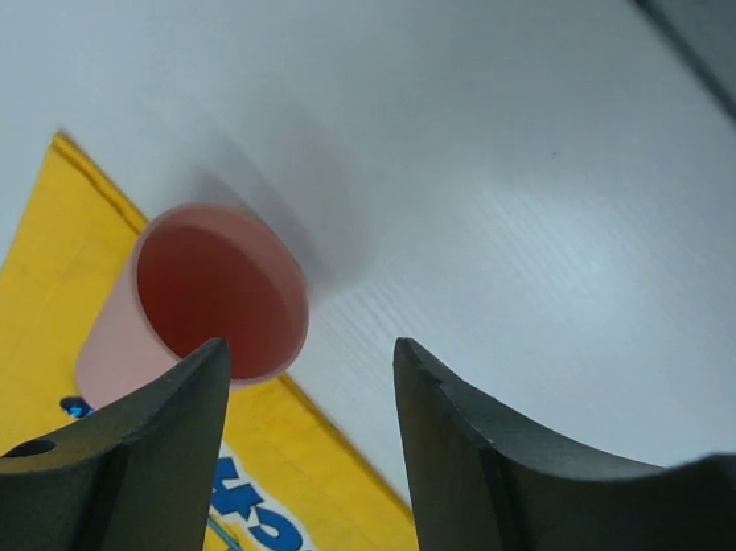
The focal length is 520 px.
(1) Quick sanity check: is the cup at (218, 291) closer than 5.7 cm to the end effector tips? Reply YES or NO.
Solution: NO
